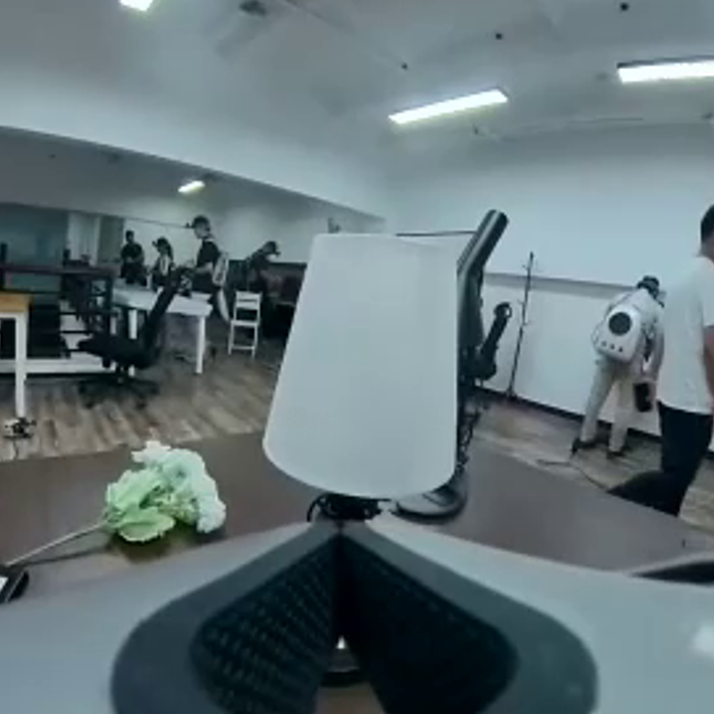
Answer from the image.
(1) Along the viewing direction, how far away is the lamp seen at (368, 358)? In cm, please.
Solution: 25.1
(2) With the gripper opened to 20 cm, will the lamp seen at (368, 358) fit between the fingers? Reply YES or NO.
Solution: YES.
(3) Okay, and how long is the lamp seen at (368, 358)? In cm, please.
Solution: 17.1
